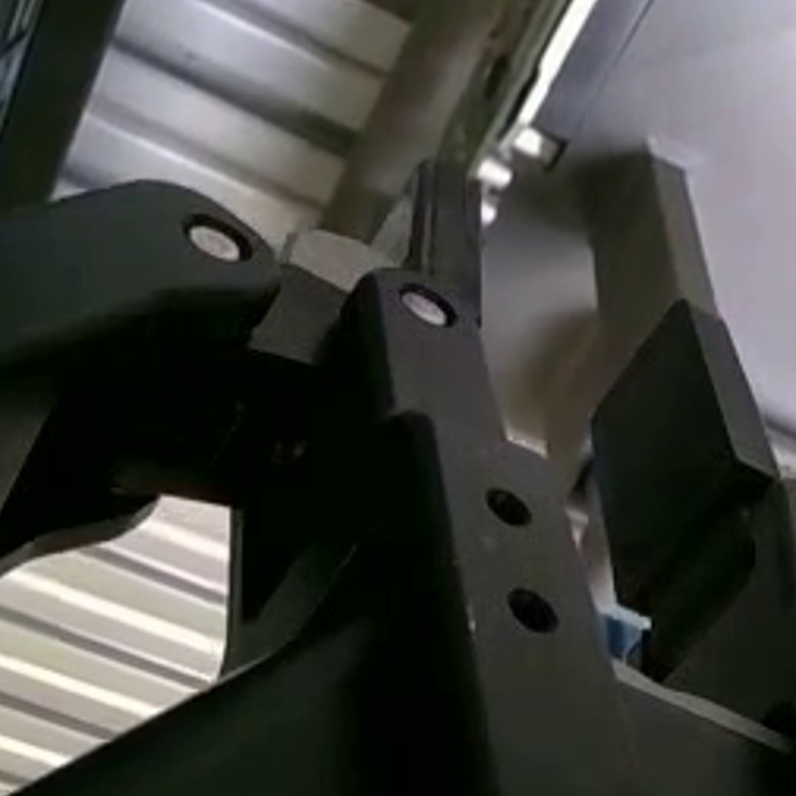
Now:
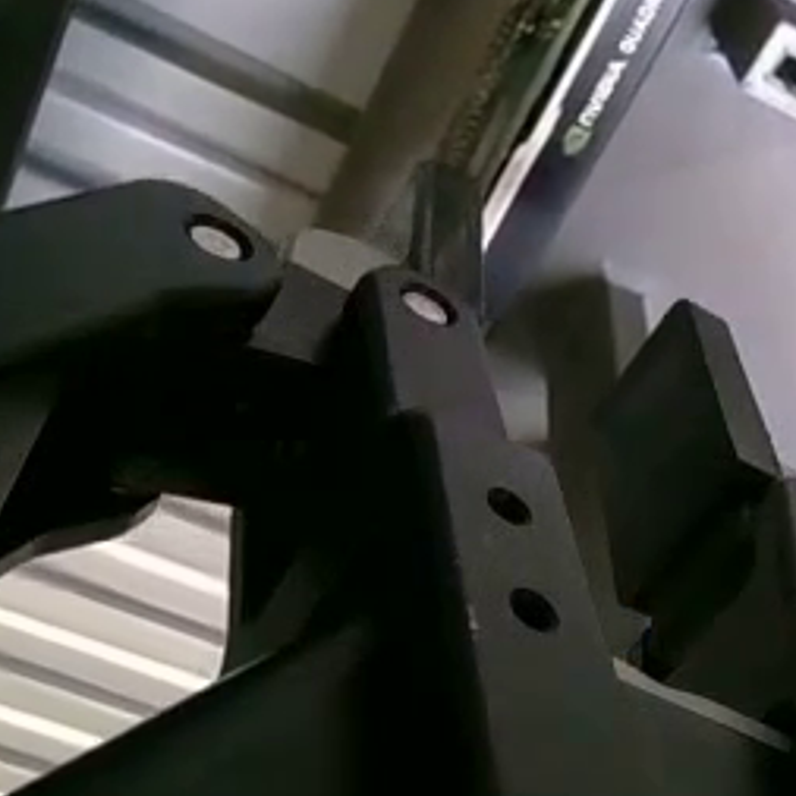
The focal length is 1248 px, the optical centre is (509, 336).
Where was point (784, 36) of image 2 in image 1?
out of view
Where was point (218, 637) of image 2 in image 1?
hidden
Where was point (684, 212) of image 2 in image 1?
[724, 88]
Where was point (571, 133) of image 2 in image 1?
out of view
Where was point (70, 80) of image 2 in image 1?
out of view
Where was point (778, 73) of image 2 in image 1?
out of view
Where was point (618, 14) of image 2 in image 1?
out of view
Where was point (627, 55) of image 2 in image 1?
out of view
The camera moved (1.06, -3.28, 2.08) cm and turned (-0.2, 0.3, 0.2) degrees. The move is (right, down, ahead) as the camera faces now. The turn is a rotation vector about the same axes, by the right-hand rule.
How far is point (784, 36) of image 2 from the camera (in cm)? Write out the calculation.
Match in image 1: out of view, so can't triangulate
Depth by eye ≈ 23.0 cm
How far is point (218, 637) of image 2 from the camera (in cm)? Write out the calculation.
Match in image 1: hidden, so can't triangulate
Depth by eye ≈ 35.4 cm
